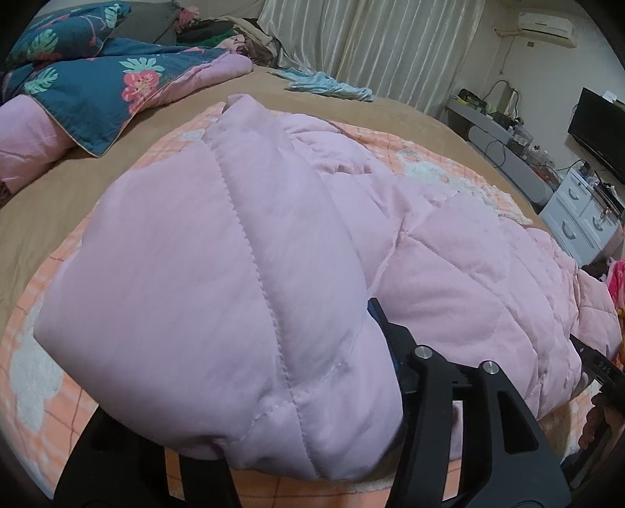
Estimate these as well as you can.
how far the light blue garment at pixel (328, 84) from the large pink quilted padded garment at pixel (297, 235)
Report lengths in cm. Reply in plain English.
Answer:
The direct distance between the light blue garment at pixel (328, 84) and the large pink quilted padded garment at pixel (297, 235) works out to 113.9 cm.
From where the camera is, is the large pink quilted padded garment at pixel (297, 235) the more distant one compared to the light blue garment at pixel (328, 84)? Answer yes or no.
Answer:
No.
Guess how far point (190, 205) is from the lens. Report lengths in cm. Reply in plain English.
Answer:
In camera coordinates, point (190, 205) has a depth of 6.2 cm.
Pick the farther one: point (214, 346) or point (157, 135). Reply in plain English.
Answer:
Of point (214, 346) and point (157, 135), the one with the larger depth is point (157, 135).
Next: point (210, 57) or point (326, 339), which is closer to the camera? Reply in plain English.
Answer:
Of point (210, 57) and point (326, 339), the lower depth value goes to point (326, 339).
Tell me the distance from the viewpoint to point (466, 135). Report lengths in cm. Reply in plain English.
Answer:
The z-distance from the camera to point (466, 135) is 195.5 cm.
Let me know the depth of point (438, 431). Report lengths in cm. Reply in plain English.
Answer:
Along the camera's viewing axis, point (438, 431) is 4.2 cm out.
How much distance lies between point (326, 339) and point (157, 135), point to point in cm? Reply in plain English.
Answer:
The distance of point (326, 339) from point (157, 135) is about 51.5 cm.
